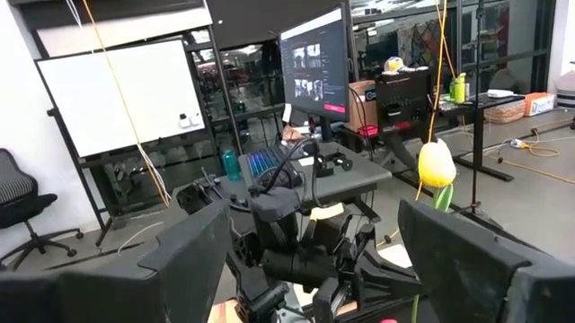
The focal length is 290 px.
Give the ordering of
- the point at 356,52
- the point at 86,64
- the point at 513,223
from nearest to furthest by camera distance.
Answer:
the point at 513,223 → the point at 86,64 → the point at 356,52

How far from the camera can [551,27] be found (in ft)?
12.984

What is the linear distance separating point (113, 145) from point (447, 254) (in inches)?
123.20

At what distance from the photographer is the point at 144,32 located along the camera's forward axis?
279.4 centimetres

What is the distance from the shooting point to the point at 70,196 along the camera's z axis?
2.816 m

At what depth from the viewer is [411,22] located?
3.545 m

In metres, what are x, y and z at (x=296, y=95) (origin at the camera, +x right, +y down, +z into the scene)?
(0.016, -0.264, 1.168)

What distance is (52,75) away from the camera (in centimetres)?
242.2

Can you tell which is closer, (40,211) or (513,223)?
(513,223)

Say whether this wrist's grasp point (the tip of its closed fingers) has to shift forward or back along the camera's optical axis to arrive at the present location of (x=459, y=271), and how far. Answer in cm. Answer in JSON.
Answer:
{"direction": "back", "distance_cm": 3.5}

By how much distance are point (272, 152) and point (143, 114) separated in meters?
2.027

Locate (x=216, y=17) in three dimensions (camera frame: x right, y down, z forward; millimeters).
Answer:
(-775, -1465, 2947)

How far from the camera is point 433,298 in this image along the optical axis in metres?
0.085

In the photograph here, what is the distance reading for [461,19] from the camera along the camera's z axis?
3.593 m

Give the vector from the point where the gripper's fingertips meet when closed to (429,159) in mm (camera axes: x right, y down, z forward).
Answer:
(131, -21, 191)

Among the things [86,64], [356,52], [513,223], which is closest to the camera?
[513,223]

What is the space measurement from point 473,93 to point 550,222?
124.8 cm

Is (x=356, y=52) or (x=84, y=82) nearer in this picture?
(x=84, y=82)

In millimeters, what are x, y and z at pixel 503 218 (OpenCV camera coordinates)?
(1566, 427, 2148)

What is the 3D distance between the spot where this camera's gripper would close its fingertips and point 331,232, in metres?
0.249

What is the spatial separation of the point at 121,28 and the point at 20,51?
0.817 metres

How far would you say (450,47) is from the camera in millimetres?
3704

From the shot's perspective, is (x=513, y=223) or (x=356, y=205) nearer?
(x=513, y=223)

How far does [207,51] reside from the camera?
3.058m

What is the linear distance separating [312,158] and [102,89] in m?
2.338

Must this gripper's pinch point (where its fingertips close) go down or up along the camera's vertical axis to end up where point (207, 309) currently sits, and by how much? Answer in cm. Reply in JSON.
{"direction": "down", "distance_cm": 2.4}

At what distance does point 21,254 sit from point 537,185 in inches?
182.80
